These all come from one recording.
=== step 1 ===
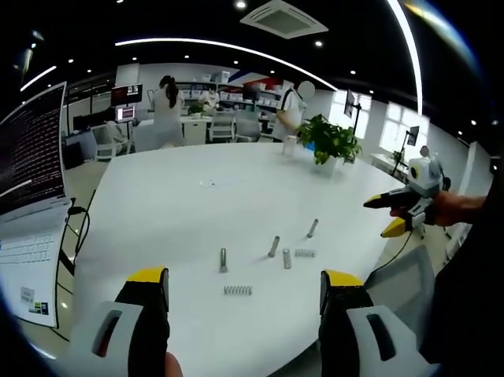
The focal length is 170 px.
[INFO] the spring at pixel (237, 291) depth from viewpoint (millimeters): 280
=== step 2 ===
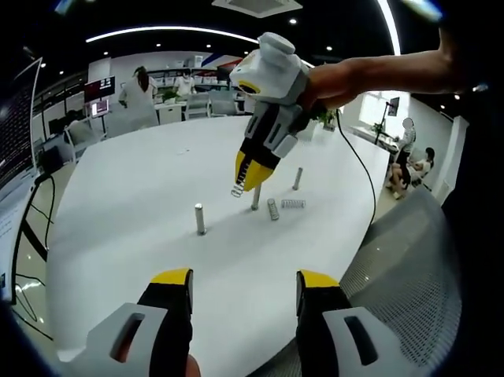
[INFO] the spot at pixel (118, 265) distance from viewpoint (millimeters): 187
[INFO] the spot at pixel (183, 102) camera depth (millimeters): 2648
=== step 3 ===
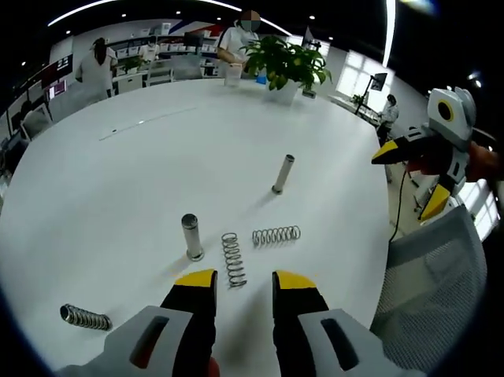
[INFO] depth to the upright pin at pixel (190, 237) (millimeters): 115
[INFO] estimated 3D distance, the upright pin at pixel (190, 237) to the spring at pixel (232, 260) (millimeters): 57
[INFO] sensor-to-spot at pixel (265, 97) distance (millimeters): 688
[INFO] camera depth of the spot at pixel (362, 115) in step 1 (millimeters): 4168
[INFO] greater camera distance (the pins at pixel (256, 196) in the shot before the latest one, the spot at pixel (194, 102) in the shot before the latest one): spot at pixel (194, 102) in the shot before the latest one
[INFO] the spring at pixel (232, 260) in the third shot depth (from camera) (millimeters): 153
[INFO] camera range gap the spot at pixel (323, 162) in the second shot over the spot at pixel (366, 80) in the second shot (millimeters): 466
